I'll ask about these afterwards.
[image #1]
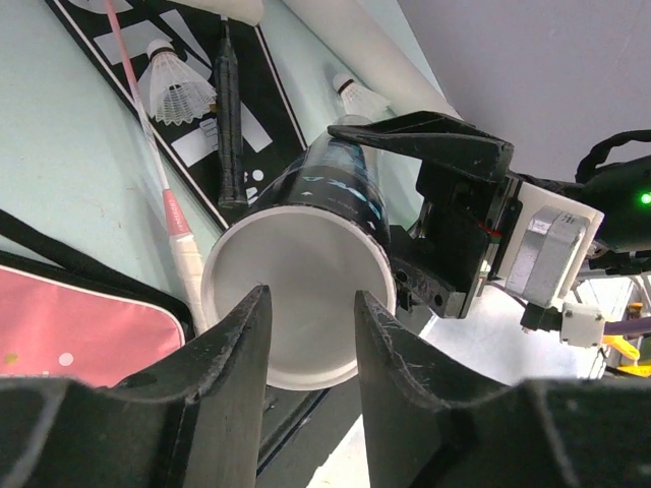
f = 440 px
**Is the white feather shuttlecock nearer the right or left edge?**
left

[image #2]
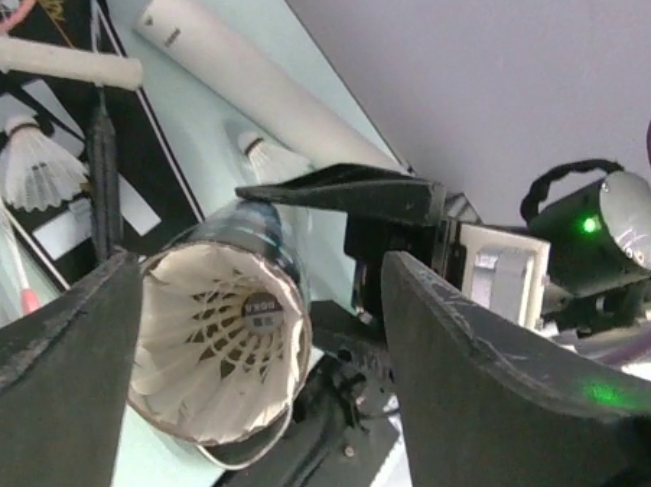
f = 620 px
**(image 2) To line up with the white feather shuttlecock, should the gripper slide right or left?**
left

